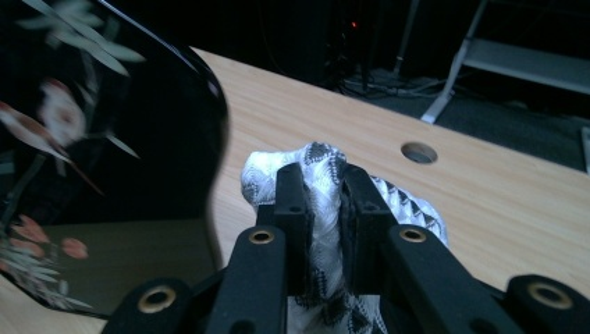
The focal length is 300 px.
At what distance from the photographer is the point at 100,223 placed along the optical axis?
15.6cm

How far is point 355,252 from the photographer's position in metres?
0.078

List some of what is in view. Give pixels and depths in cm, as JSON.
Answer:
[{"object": "tray", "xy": [105, 152], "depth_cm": 13.5}, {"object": "white cloth", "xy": [327, 202], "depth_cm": 9.5}]

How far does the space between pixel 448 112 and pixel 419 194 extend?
1.667 metres

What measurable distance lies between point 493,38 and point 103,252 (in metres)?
2.077

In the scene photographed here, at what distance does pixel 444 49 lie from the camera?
1.892 metres

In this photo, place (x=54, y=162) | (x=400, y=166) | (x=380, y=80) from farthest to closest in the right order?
(x=380, y=80)
(x=400, y=166)
(x=54, y=162)

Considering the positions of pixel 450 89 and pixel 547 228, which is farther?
pixel 450 89

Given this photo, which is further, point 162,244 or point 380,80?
point 380,80

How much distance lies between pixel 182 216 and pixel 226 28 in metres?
1.524

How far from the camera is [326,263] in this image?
90 mm

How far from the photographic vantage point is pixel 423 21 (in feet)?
6.057

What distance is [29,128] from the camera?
0.129 meters

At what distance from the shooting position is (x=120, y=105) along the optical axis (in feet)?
0.408

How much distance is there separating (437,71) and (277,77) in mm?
1782

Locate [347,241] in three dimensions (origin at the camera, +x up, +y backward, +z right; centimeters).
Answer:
(-2.1, -8.6, 1.5)

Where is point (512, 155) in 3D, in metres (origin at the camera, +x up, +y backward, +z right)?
(0.017, -0.420, 0.305)

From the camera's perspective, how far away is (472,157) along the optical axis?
16.17 inches
